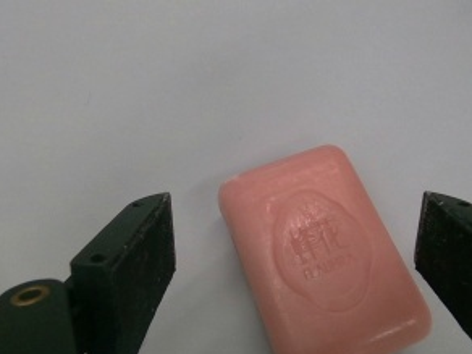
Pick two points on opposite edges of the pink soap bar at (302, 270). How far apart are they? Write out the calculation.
Real size: about 4.9 cm
Endpoints: (253, 290), (388, 236)
Size in pixels = sqrt((388 - 253)^2 + (290 - 236)^2) = 145 px
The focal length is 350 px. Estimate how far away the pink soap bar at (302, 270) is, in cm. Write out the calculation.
Depth = focal length * real size / size in pixels = 350 * 4.9 / 145 = 11.8 cm
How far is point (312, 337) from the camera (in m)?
0.11
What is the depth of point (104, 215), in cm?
15.2
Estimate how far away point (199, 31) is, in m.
0.19
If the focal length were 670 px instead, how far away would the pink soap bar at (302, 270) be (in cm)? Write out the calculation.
Depth = focal length * real size / size in pixels = 670 * 4.9 / 145 = 22.6 cm
